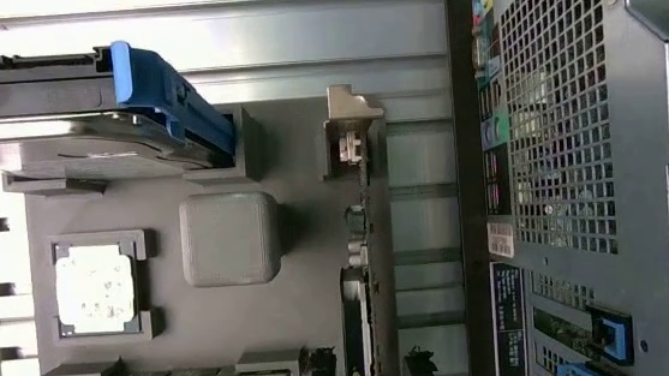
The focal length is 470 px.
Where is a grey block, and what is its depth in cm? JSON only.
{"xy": [230, 234], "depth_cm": 14.4}
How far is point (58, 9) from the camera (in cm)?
28.6
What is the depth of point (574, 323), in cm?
19.8
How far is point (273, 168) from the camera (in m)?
0.284
